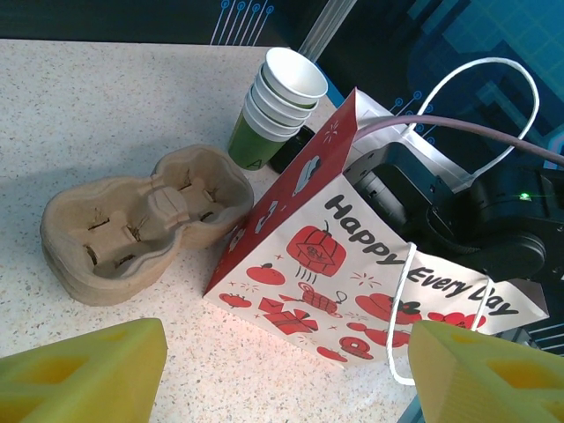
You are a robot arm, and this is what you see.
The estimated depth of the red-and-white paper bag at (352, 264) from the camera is 27.8 centimeters.
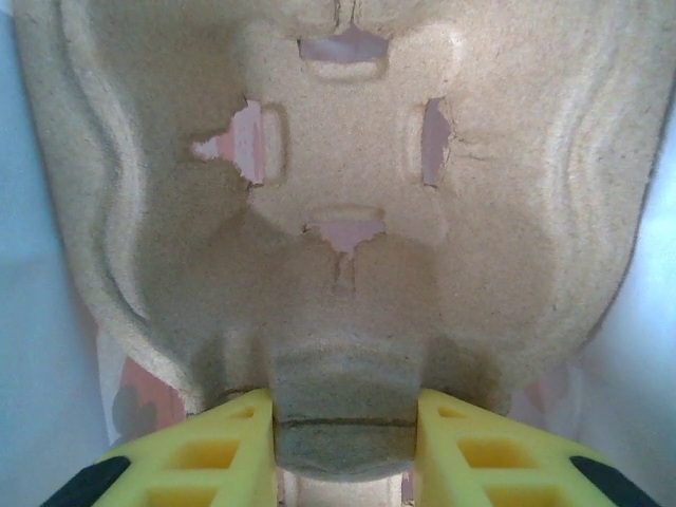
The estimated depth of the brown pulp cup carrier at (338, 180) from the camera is 11.0 centimeters.
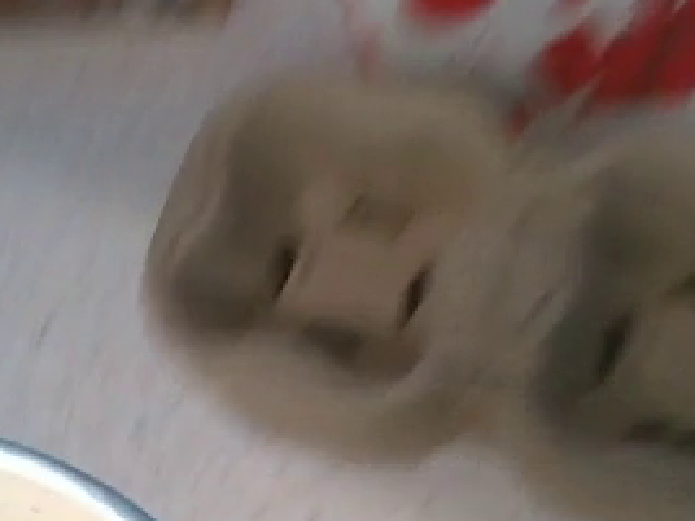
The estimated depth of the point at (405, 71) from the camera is 35.2 centimeters.
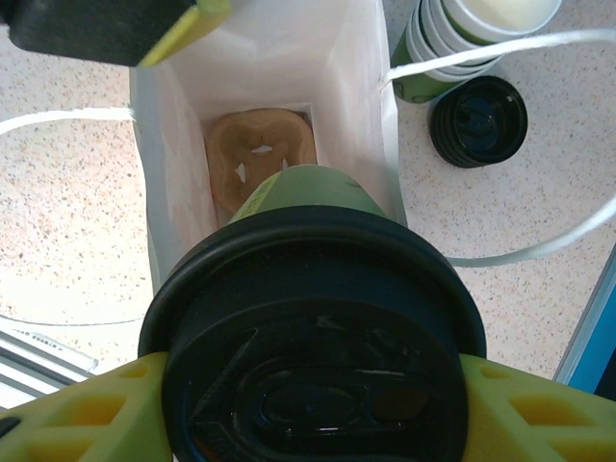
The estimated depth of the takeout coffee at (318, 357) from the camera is 7.6 centimeters.
